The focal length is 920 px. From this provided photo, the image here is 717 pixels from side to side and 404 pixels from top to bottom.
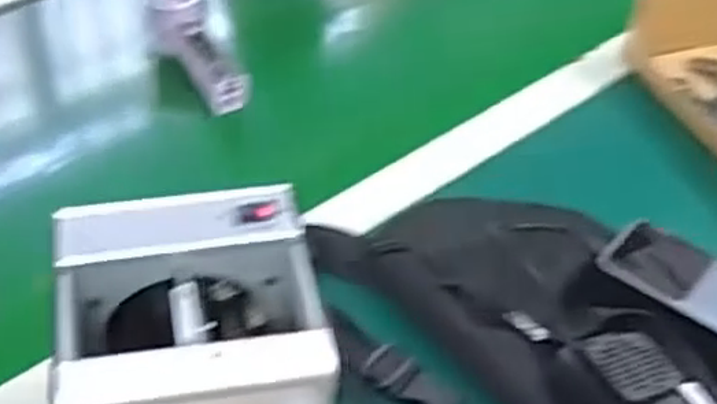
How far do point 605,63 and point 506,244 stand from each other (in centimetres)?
30.2

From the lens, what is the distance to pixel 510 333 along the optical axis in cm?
58.4

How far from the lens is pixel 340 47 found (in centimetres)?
291.0

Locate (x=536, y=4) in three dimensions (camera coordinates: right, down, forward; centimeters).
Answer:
(50.9, -56.9, 271.0)

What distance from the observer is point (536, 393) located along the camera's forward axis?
0.56 m

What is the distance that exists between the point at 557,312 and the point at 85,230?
29.4 cm

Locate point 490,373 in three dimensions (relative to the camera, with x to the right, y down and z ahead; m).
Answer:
(0.080, 0.106, 0.573)

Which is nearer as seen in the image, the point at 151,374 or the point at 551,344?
the point at 151,374

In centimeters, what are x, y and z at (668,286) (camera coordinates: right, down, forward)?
(19.5, 5.4, 60.0)

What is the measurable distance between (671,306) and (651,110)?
10.71 inches

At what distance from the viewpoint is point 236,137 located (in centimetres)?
185.8

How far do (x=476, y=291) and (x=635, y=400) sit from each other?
0.12 m

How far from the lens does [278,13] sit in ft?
5.97

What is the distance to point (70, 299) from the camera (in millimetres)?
427

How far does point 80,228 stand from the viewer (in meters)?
0.45

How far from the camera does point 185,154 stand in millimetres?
1847

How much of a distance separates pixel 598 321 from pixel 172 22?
46.8cm

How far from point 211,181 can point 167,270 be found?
55.08 inches

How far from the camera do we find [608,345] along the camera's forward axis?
1.831ft
